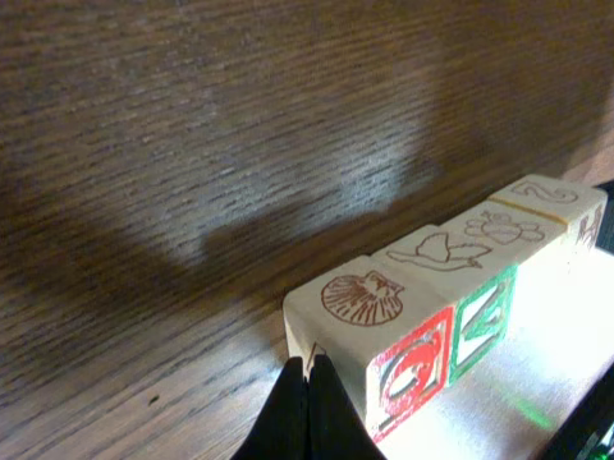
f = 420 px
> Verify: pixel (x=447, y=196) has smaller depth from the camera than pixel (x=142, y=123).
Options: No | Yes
No
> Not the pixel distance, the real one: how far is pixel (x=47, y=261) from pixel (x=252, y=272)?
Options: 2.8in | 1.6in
1.6in
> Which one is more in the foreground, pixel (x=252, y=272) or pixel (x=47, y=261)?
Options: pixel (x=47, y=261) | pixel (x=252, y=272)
pixel (x=47, y=261)
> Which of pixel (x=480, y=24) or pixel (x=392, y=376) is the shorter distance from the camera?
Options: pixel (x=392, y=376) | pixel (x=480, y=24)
pixel (x=392, y=376)
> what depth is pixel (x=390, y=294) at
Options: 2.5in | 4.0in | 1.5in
4.0in
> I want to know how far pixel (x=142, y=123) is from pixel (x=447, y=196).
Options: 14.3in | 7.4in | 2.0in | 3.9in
3.9in
